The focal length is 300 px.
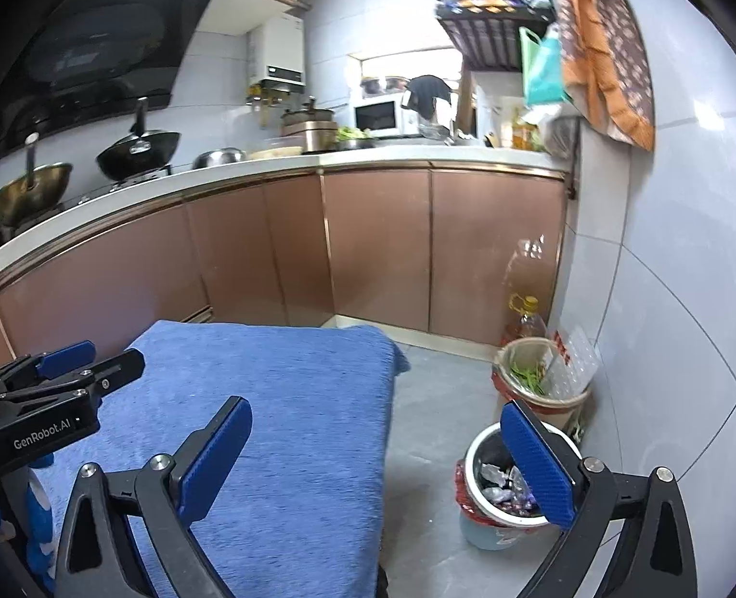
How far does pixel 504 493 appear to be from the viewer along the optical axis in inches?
18.99

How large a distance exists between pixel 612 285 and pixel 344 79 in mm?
1661

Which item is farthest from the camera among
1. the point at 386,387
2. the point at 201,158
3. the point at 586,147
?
the point at 201,158

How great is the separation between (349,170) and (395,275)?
1.448 feet

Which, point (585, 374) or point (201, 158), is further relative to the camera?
point (201, 158)

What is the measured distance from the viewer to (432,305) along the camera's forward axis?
111.2cm

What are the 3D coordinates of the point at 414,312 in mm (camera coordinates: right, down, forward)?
(182, 53, 1162)

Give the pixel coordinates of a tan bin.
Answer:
(543, 372)

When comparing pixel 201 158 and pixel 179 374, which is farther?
pixel 201 158

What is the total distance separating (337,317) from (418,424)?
66.3 cm

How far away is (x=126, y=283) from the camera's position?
1.719ft

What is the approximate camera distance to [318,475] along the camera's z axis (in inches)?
10.39

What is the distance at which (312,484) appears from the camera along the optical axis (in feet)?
0.832

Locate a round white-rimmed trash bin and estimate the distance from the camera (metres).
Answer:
(507, 488), 0.510 metres

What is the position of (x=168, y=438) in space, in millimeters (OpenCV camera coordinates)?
(-270, 182, 298)

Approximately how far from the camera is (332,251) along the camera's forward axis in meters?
1.221

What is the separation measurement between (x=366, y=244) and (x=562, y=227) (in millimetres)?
717

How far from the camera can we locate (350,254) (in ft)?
3.903

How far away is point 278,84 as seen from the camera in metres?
1.261
